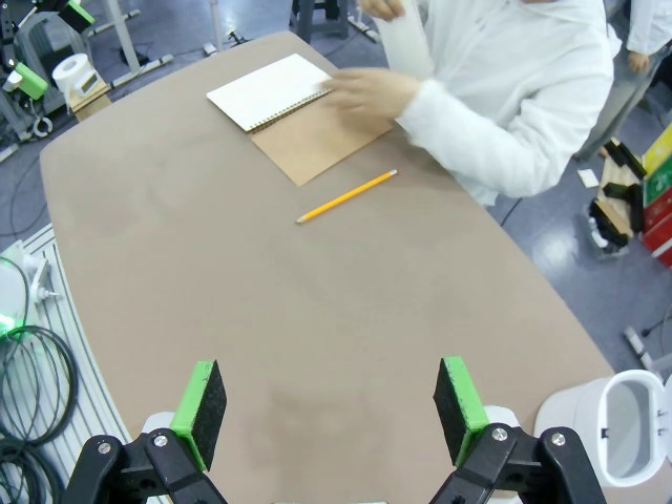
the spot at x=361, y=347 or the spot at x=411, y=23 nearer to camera the spot at x=361, y=347
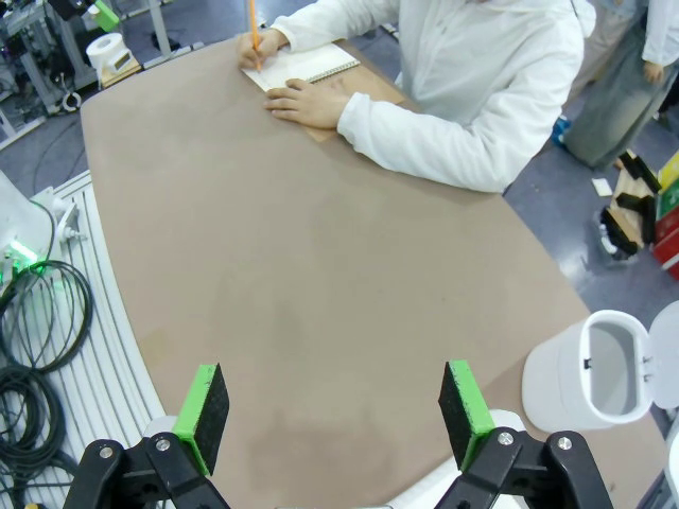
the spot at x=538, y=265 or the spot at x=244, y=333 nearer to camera the spot at x=244, y=333
